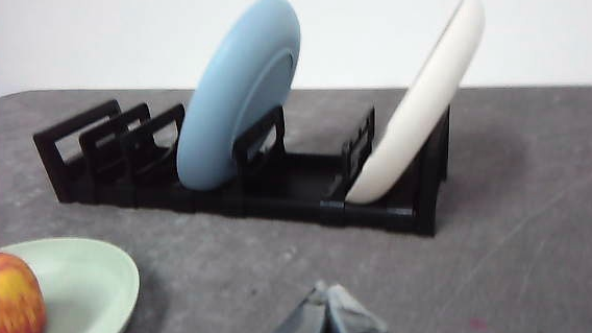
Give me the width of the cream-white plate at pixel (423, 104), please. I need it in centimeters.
Best guess: 3.1 centimeters.

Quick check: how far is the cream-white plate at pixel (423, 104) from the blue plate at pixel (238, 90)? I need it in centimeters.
I get 14.7 centimeters.

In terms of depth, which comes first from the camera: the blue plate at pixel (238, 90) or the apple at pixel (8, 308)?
The apple is closest.

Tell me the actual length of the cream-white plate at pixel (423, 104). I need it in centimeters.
Around 17.1 centimeters, longest side.

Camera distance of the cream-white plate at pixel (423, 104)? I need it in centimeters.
32.4 centimeters from the camera.

